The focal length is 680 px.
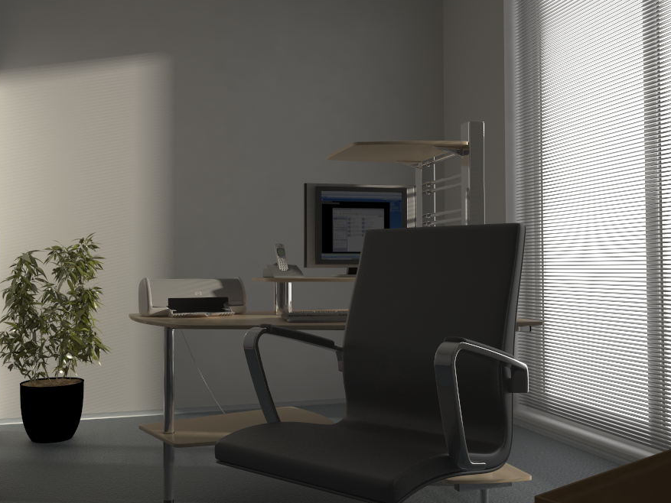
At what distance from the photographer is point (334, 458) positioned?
54.6 inches

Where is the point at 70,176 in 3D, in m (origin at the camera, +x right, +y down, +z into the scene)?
(-1.65, -0.47, 4.17)

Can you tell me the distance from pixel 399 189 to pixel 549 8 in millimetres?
1701

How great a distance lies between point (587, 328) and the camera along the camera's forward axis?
3782 mm

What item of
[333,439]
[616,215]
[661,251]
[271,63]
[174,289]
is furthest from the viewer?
[271,63]

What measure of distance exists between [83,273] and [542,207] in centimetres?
263

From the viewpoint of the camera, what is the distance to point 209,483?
2919 mm

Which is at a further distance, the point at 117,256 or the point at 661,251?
the point at 117,256

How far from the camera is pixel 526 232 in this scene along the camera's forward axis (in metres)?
4.11

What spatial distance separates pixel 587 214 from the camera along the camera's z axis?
3783 mm

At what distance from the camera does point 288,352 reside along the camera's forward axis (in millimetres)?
4586

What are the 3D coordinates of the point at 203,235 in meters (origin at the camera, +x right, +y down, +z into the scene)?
(-0.86, -0.10, 4.43)

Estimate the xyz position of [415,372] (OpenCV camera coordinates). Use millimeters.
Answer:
(209, 319, 1793)

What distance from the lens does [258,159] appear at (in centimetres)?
455

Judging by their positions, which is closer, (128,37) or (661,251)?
(661,251)

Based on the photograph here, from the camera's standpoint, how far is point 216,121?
4472 millimetres

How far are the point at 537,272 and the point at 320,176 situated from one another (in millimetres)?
1586

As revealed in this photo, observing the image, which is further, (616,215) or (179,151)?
(179,151)

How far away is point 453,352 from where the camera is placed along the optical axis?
135cm

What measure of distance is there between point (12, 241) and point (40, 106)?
2.79 ft

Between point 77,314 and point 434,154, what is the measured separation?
212 cm

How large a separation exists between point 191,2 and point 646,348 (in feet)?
11.2

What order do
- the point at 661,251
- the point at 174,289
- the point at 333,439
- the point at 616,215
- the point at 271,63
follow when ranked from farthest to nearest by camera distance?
the point at 271,63 → the point at 616,215 → the point at 661,251 → the point at 174,289 → the point at 333,439
